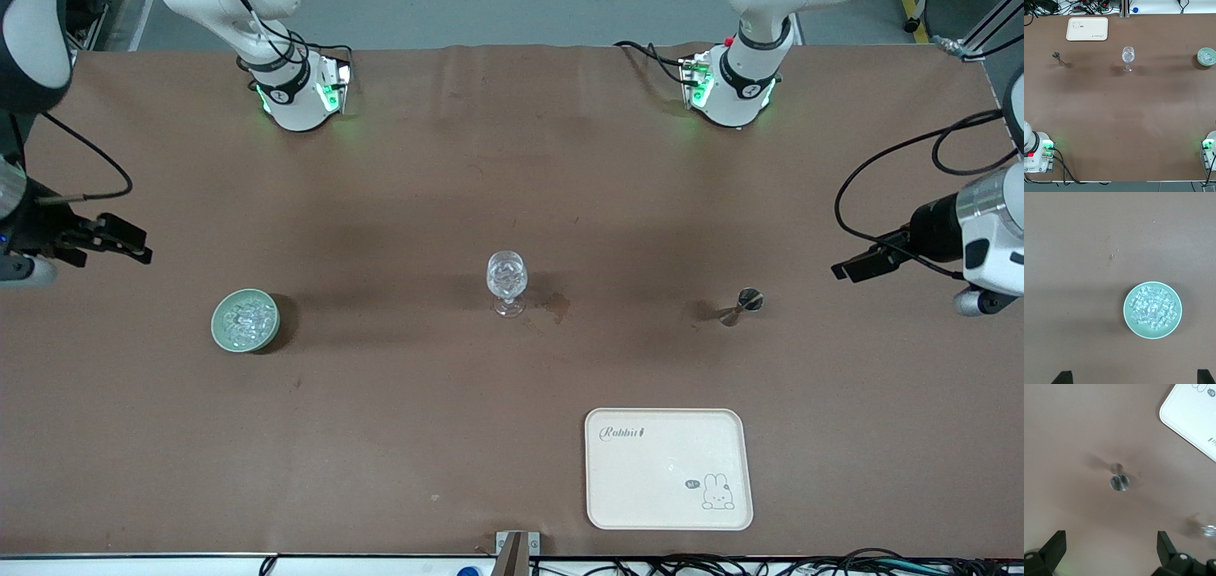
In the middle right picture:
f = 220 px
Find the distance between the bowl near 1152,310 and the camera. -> That's 52 centimeters.
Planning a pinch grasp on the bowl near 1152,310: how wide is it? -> Approximately 14 centimeters.
